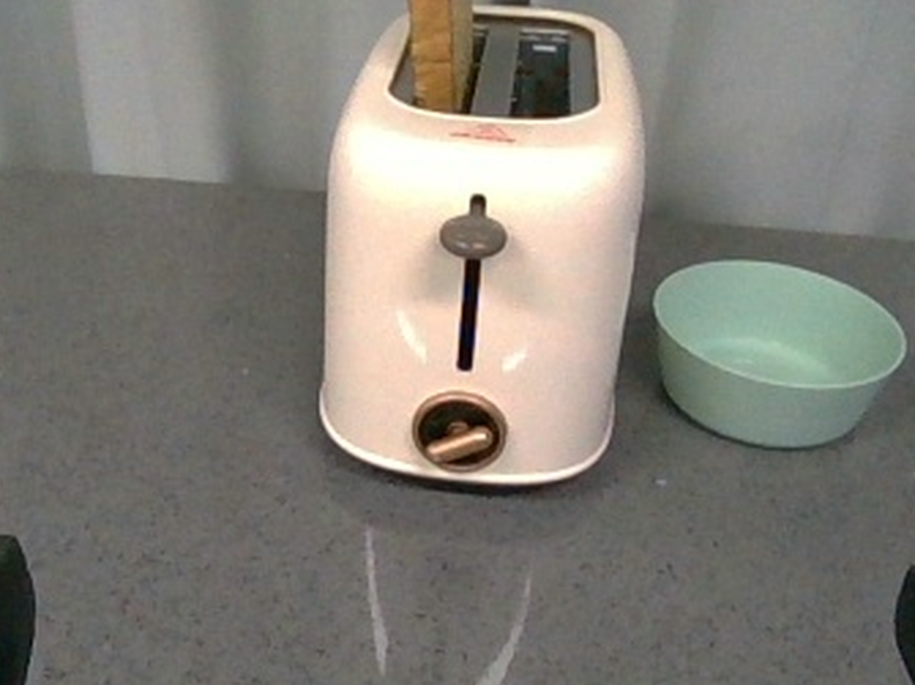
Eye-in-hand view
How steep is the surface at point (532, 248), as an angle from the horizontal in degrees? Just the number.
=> 85
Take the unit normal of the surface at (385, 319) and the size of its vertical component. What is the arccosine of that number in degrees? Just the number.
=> 90
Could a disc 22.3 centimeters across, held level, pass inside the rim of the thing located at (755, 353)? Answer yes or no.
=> No.
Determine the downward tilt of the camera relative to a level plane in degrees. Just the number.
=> 30
